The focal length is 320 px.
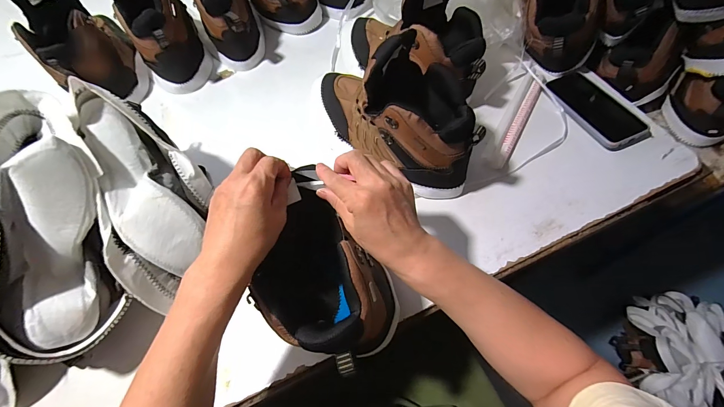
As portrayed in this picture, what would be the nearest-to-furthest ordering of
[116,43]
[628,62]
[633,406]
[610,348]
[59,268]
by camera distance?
[633,406]
[59,268]
[628,62]
[116,43]
[610,348]

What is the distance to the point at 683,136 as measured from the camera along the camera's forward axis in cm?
56.6

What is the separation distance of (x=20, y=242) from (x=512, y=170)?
62.0 centimetres

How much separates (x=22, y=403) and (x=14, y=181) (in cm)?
27.2

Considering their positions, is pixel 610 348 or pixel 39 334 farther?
pixel 610 348

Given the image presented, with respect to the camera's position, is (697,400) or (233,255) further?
(697,400)

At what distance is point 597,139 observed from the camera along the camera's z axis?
498mm

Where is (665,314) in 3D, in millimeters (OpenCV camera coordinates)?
(869, 319, 921)

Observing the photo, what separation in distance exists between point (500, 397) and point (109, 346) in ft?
1.840

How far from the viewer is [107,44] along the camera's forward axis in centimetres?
55.9

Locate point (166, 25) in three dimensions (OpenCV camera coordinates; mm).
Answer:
(-332, -303, 546)

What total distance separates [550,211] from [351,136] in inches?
12.32

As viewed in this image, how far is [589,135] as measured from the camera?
0.506m

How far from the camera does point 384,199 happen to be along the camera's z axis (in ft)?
0.954

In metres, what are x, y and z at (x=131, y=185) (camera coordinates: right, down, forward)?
(-0.282, -0.023, 0.393)

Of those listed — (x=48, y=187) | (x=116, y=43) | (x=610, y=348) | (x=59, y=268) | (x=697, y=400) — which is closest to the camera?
(x=48, y=187)

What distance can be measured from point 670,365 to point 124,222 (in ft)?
4.045

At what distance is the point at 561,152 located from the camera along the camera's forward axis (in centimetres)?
50.1

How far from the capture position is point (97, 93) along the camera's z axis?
36.0 centimetres

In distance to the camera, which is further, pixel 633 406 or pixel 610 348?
pixel 610 348

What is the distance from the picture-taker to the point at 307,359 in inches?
15.14

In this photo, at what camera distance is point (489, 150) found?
0.490 metres

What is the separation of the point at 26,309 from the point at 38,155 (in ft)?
0.518
